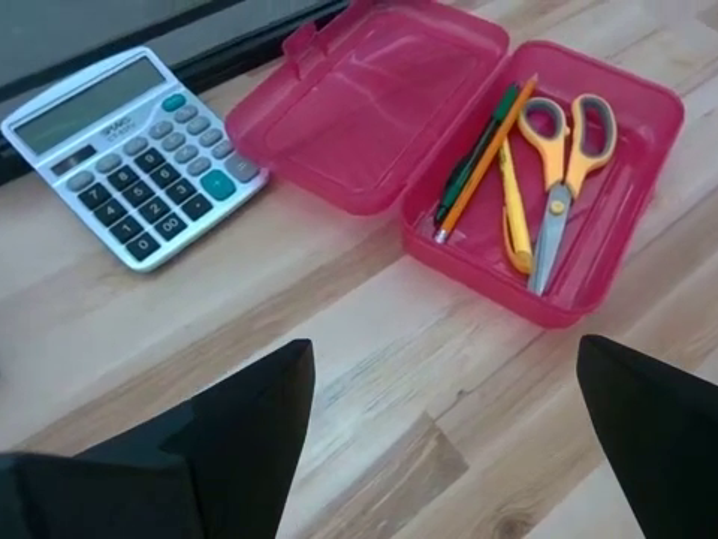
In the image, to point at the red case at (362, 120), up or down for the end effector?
up
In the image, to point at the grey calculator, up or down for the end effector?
up
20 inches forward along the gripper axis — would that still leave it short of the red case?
no
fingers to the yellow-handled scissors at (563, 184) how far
11.1 inches
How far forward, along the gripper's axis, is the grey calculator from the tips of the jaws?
10.2 inches
